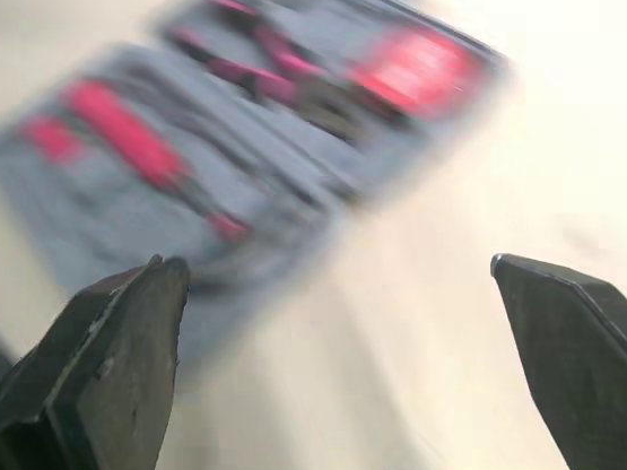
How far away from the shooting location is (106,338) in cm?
6.1

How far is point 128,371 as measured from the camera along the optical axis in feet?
0.213

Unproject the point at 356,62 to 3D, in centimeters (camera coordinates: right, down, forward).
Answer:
(2.5, -10.1, 25.7)

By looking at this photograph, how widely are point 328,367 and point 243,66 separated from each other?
0.184 m

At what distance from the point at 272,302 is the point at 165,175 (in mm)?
92

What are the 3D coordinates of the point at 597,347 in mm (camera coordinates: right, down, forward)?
(43, 17, 66)

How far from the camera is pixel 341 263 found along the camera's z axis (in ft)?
0.677

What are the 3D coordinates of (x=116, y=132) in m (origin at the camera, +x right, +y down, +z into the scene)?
(-0.113, -0.059, 0.252)

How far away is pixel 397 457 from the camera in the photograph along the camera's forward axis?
162 millimetres

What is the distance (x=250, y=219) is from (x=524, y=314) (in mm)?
145

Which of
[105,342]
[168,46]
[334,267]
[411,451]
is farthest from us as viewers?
[168,46]

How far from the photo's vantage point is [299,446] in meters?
0.170

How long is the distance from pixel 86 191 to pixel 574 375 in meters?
0.236

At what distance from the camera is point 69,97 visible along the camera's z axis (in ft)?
0.904

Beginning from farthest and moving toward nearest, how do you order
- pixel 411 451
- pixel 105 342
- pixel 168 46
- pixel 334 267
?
pixel 168 46 → pixel 334 267 → pixel 411 451 → pixel 105 342

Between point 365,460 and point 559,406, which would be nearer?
point 559,406

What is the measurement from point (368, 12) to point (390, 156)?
112 mm

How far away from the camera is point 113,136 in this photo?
25.0 centimetres

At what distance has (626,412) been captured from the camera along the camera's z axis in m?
0.061

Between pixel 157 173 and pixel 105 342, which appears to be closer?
pixel 105 342

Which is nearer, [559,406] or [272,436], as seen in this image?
[559,406]

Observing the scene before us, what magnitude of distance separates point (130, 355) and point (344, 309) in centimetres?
13.8

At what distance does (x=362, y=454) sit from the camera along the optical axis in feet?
0.543
